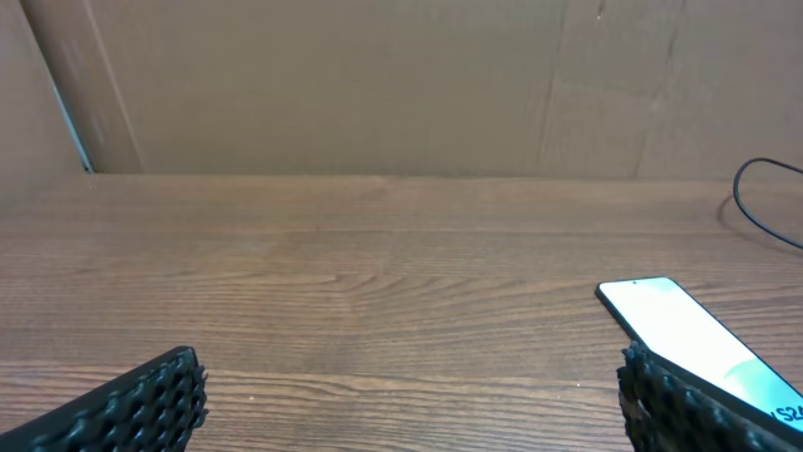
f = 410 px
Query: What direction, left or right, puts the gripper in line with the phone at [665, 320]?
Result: Hmm, right.
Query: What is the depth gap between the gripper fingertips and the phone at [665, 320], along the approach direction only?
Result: Close to 0.195 metres.
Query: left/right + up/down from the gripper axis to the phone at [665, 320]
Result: Move 0.217 metres to the right and 0.144 metres down.
